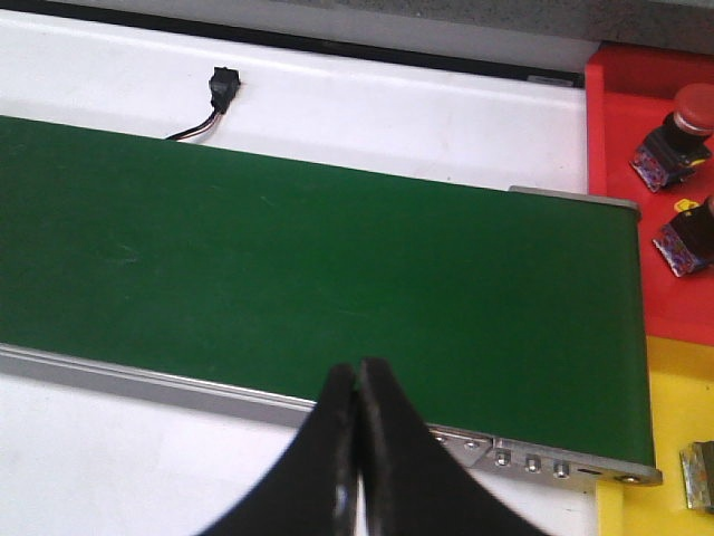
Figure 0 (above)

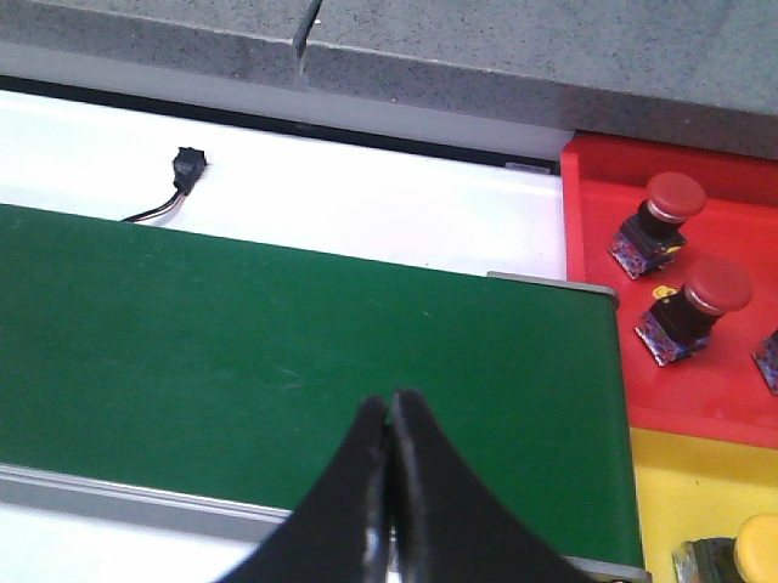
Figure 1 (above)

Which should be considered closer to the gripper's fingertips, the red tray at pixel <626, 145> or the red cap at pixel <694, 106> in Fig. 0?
the red cap

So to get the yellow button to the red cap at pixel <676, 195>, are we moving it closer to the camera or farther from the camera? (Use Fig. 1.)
farther

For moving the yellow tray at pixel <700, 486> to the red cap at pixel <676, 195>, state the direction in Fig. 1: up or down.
up

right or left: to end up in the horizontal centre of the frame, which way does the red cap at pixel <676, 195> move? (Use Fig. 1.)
left

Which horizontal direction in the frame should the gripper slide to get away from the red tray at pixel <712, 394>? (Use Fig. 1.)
left

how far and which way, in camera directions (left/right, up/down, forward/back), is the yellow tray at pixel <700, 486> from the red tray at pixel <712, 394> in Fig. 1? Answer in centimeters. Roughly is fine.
left by 3 centimeters, down by 5 centimeters and back by 4 centimeters

